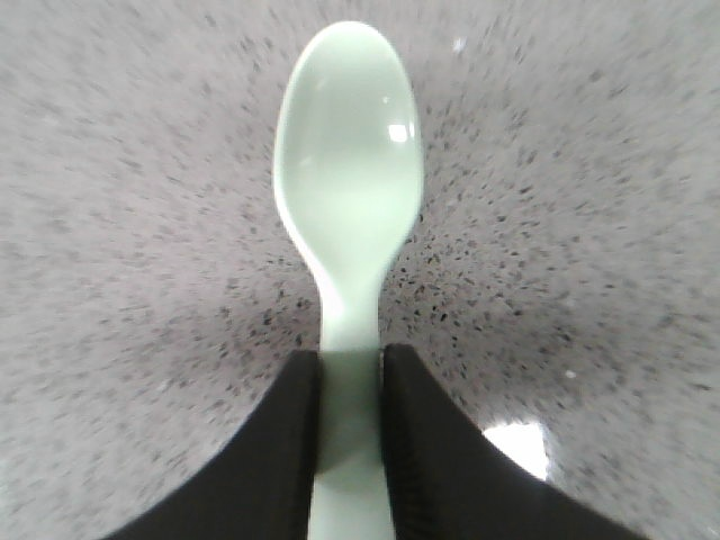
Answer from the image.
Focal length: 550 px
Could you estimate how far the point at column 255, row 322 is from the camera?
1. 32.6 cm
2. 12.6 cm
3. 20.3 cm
3
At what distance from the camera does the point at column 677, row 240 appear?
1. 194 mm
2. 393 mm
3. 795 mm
1
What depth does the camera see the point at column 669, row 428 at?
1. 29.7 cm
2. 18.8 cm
2
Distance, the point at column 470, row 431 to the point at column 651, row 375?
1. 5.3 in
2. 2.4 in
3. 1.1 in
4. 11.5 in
1
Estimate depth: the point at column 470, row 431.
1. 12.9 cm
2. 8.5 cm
2
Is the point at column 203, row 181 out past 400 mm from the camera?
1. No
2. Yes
1
